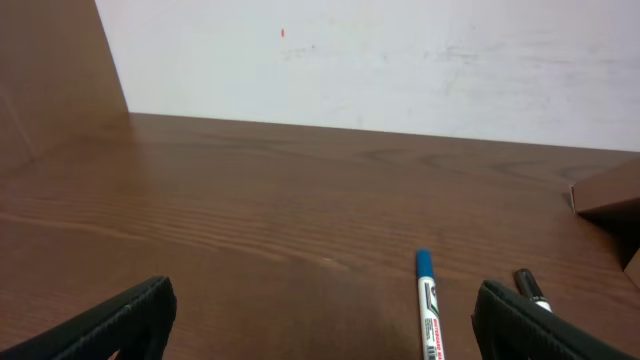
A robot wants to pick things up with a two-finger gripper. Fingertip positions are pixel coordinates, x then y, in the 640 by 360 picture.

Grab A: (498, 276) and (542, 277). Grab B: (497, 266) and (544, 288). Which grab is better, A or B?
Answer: A

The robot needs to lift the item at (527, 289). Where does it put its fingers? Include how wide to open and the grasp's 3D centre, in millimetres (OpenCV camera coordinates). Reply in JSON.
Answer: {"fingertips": [[508, 288], [547, 291]], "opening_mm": 34, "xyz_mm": [190, 101, 298]}

